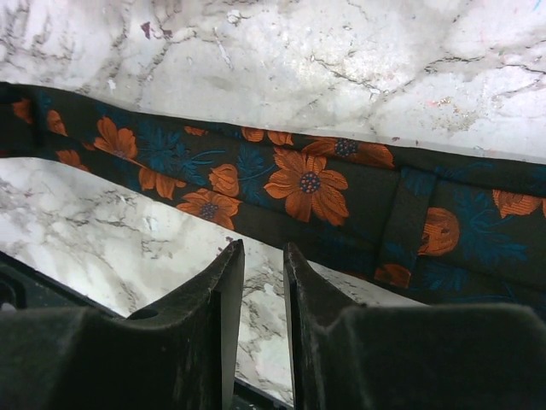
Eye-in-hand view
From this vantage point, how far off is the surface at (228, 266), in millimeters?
114
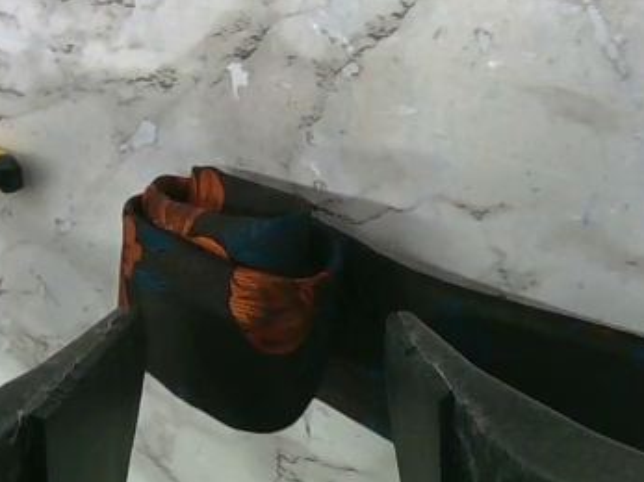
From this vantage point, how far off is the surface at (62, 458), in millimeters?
98
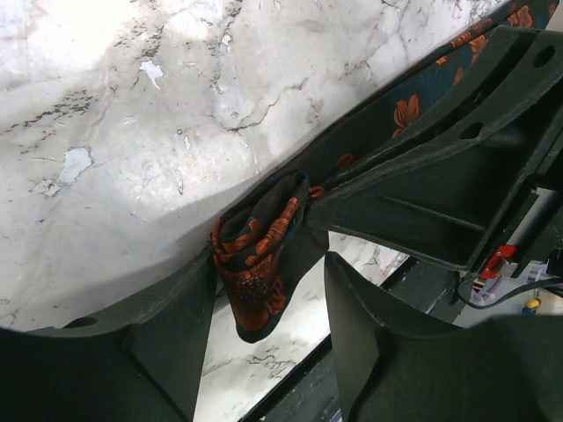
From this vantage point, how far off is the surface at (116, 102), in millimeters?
114
